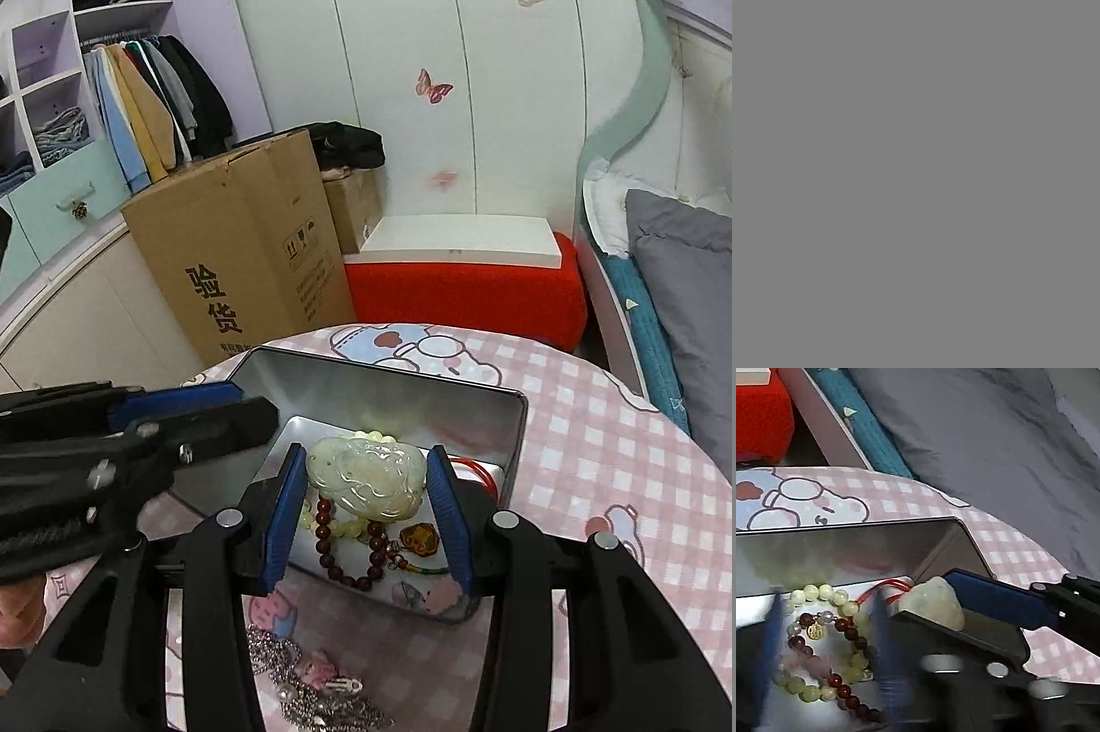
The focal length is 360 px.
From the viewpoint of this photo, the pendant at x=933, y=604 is 0.16 m away.
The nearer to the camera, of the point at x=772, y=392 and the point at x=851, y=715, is the point at x=851, y=715.
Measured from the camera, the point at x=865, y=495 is 0.28 m away.
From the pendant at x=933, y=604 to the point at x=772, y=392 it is 0.99 m.
